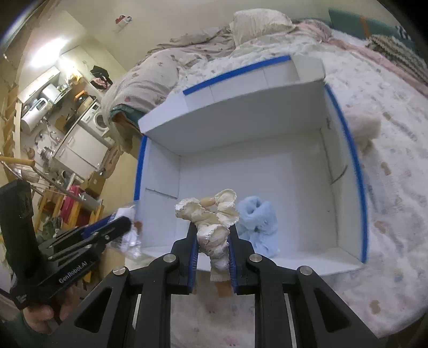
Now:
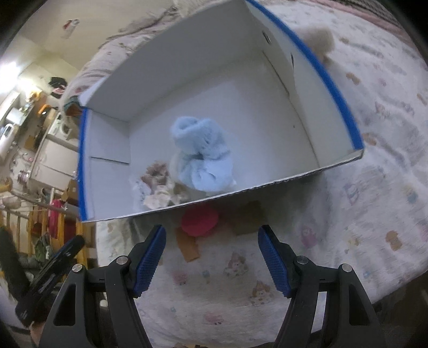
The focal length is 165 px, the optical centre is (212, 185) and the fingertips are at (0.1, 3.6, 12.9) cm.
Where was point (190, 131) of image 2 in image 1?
[256, 217]
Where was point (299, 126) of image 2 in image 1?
[332, 212]
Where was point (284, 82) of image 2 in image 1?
[331, 168]
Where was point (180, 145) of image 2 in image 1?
[245, 224]
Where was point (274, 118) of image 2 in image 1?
[315, 202]
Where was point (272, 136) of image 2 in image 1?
[310, 216]
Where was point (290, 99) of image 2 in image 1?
[332, 187]
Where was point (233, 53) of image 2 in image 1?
[295, 127]
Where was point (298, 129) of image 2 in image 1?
[331, 214]
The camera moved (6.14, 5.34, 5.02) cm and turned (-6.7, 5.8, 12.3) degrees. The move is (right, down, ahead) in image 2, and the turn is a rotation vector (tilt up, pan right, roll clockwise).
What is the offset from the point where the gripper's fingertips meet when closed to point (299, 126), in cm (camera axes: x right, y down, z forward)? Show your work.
Same point in image 1: (332, 212)
Lens distortion: too large to triangulate
Depth by eye ~ 18.4 cm
Right of the camera ~ 11.3 cm
Down from the camera ~ -7.7 cm
Offset = (right, down, depth) - fingertips = (11.3, -7.7, 18.4) - (0.1, 3.6, 12.9) = (11.2, -11.3, 5.5) cm
Is that point where the fingertips would close? no
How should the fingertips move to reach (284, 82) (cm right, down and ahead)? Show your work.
Same point in image 1: (331, 168)
Lens distortion: too large to triangulate
Depth by eye ~ 18.6 cm
Right of the camera ~ 10.2 cm
Down from the camera ~ -14.7 cm
Offset = (right, down, depth) - fingertips = (10.2, -14.7, 18.6) - (0.1, 3.6, 12.9) = (10.1, -18.3, 5.7) cm
Is that point where the fingertips would close? no
